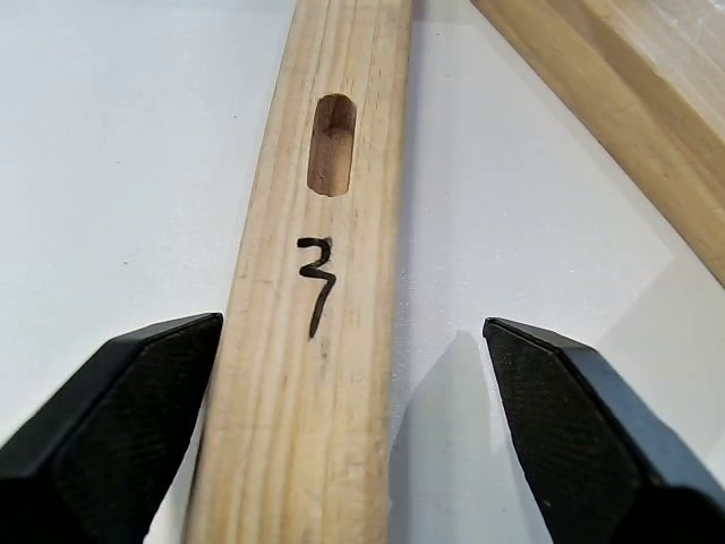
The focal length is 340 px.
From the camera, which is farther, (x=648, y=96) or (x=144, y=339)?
(x=648, y=96)

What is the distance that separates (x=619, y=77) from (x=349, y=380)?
13.8cm

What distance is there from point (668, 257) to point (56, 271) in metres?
0.203

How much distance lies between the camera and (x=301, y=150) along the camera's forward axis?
9.6 centimetres

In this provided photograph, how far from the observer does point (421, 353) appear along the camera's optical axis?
0.338 feet

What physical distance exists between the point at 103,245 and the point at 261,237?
6.0 centimetres

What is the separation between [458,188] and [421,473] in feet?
0.303

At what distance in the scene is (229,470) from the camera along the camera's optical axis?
0.068 m

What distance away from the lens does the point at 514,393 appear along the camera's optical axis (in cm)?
8.1

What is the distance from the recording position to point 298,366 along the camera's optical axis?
0.076 metres

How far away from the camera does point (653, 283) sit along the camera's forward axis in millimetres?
118

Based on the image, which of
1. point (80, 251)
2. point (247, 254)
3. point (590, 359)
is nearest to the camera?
point (590, 359)

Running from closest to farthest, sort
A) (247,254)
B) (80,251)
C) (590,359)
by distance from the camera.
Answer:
(590,359), (247,254), (80,251)

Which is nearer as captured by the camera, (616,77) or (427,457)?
(427,457)

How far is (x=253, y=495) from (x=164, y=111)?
13.1 centimetres

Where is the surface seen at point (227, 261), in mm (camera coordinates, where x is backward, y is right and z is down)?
(-111, -44, -11)

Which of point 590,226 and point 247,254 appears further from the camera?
point 590,226

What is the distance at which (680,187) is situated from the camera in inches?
4.59

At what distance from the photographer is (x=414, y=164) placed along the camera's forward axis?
0.124 meters

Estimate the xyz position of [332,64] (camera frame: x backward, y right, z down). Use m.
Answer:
(-0.107, -0.009, -0.072)

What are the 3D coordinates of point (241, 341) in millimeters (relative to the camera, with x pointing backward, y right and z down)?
(-77, -27, 10)

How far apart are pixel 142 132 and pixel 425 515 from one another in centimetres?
15.2

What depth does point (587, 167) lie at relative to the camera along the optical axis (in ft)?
0.426
